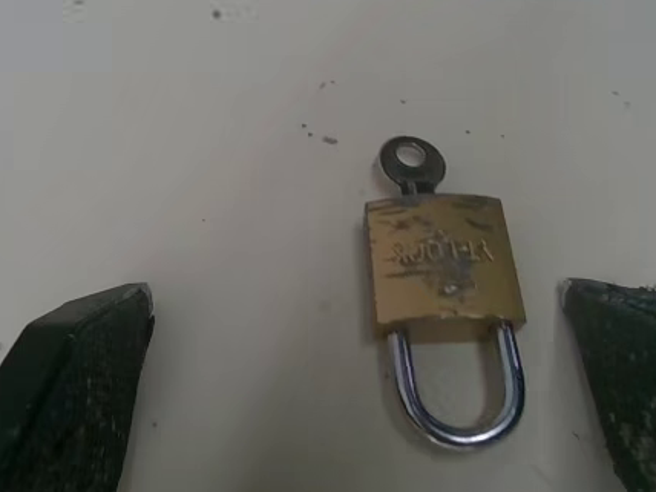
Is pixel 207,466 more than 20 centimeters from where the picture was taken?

no

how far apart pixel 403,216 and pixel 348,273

1.5 centimeters

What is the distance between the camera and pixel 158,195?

11.7 centimeters

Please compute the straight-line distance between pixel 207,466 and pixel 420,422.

3.3 centimeters

